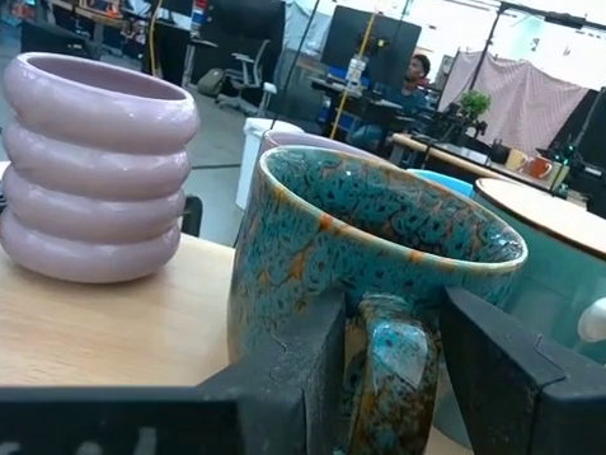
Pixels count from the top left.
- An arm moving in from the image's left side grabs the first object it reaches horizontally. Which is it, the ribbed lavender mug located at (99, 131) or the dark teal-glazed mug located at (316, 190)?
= the ribbed lavender mug
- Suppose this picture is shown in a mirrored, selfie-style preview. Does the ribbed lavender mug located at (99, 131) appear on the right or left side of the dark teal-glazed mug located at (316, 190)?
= right
